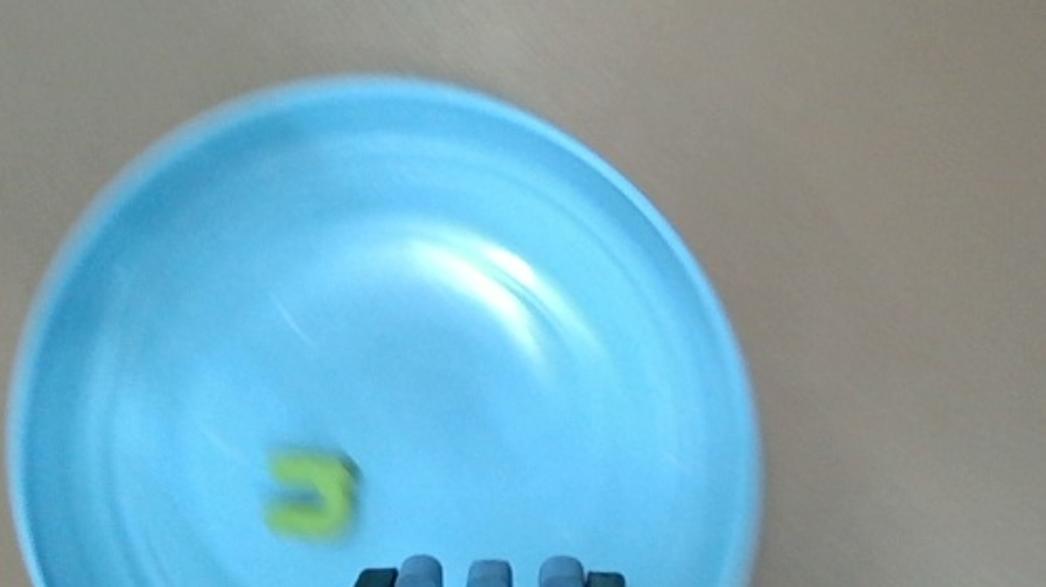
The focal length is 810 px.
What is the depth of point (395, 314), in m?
0.226
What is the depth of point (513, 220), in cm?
21.8
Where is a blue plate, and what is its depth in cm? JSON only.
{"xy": [389, 276], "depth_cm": 22.5}
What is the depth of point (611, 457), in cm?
21.9
